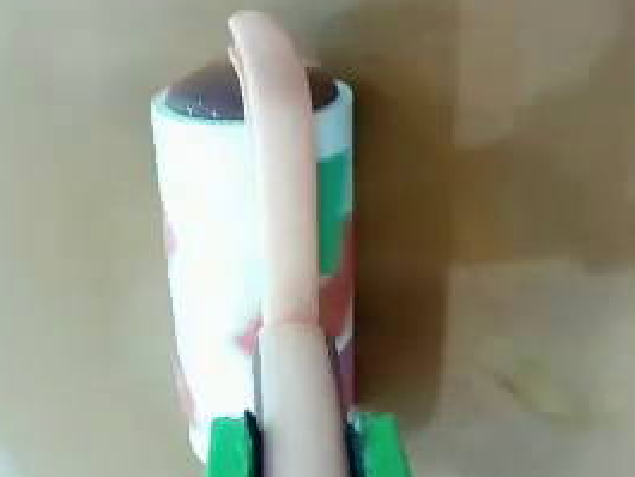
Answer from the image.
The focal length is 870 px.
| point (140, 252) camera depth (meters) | 0.32 |
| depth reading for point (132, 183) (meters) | 0.31 |
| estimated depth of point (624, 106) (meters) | 0.17 |
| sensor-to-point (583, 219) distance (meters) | 0.18 |
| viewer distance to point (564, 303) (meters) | 0.19 |
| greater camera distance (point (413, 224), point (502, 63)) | point (413, 224) |
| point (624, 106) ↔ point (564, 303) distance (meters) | 0.05 |
